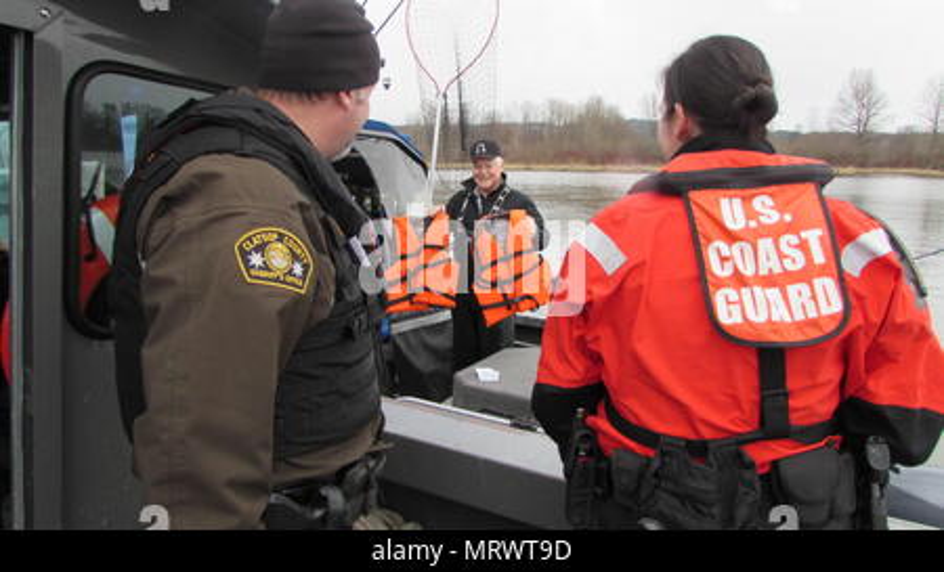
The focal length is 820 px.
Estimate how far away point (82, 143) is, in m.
1.666
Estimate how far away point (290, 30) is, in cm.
142.7
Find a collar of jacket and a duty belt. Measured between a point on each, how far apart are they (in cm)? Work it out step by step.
Collar of jacket: at (731, 166), depth: about 145.6 cm
Duty belt: at (718, 443), depth: about 143.0 cm
Gap in the image plane: about 48.6 cm
Depth gap = 145.6 - 143.0 = 2.6 cm
Total distance = sqrt(gap in the image plane^2 + depth gap^2) = sqrt(48.6^2 + 2.6^2) = 48.7 cm
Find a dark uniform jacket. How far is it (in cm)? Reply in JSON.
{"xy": [236, 338], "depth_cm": 112.1}
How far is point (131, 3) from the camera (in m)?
1.685
